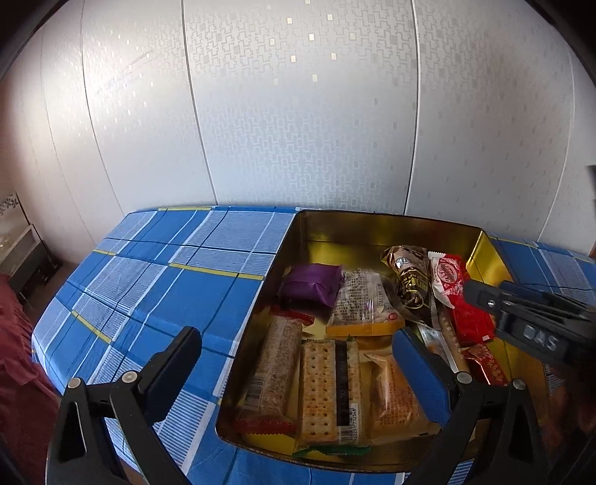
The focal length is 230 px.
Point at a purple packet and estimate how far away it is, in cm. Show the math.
Position in the image: (315, 282)
Edges: (284, 278), (339, 287)
Size in the image = sqrt((339 - 284)^2 + (287 - 278)^2) = 56 px
Actual size: about 5.9 cm
Depth = focal length * actual size / size in the image = 230 * 5.9 / 56 = 24.2 cm
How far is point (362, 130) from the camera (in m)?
0.316
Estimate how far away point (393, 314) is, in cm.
19.2
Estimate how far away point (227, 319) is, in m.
0.241
